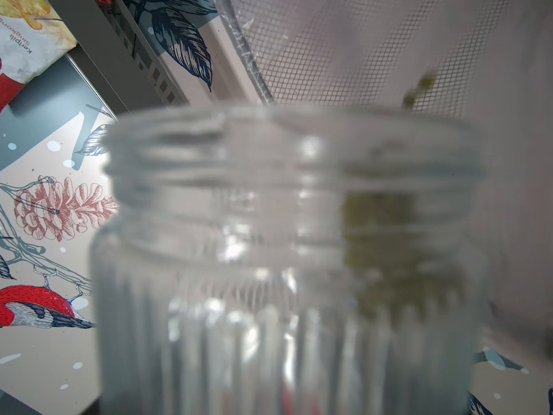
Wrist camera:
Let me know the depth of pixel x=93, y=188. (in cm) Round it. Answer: 41 cm
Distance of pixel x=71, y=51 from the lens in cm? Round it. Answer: 29 cm
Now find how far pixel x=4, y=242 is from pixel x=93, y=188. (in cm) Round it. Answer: 17 cm
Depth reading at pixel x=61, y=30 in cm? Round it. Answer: 27 cm
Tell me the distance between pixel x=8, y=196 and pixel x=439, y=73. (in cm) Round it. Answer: 61 cm
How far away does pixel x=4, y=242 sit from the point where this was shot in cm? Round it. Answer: 39 cm
